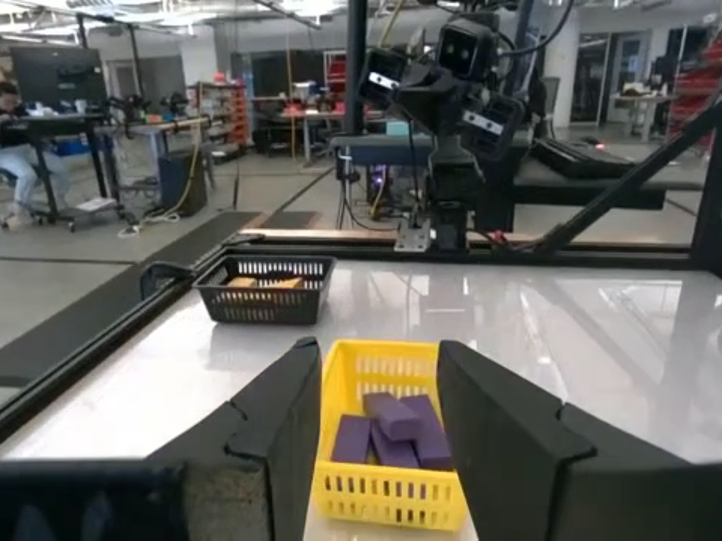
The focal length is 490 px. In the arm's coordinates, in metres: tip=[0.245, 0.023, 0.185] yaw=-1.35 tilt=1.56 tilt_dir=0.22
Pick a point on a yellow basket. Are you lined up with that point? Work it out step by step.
Yellow basket: at (397, 496)
Where the gripper would land, going straight down: below the picture
Offset right in the picture ~ 0.020 m
Offset up in the picture ~ 0.136 m
Picture right, in the arm's axes = (cos(yaw), sin(yaw)) = (cos(-1.35), sin(-1.35)) = (0.219, -0.976)
Picture up, in the arm's axes = (-sin(yaw), cos(yaw)) = (0.976, 0.219)
Move = offset right * picture right + offset up * picture up = 0.020 * (0.219, -0.976) + 0.136 * (0.976, 0.219) = (0.137, 0.010) m
New position = tip + move = (0.245, 0.023) + (0.137, 0.010) = (0.382, 0.033) m
Distance to move = sqrt(0.137**2 + 0.010**2) = 0.137 m
Lined up (within 0.02 m)? 0.137 >= 0.02, so no
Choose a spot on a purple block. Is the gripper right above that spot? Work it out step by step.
Purple block: at (397, 420)
Where the gripper would land, going straight down: below the picture
Offset right in the picture ~ 0.027 m
Offset up in the picture ~ 0.198 m
Picture right, in the arm's axes = (cos(yaw), sin(yaw)) = (cos(-1.35), sin(-1.35)) = (0.219, -0.976)
Picture up, in the arm's axes = (-sin(yaw), cos(yaw)) = (0.976, 0.219)
Move = offset right * picture right + offset up * picture up = 0.027 * (0.219, -0.976) + 0.198 * (0.976, 0.219) = (0.199, 0.017) m
New position = tip + move = (0.245, 0.023) + (0.199, 0.017) = (0.444, 0.040) m
Distance to move = sqrt(0.199**2 + 0.017**2) = 0.200 m
Lined up (within 0.02 m)? 0.200 >= 0.02, so no
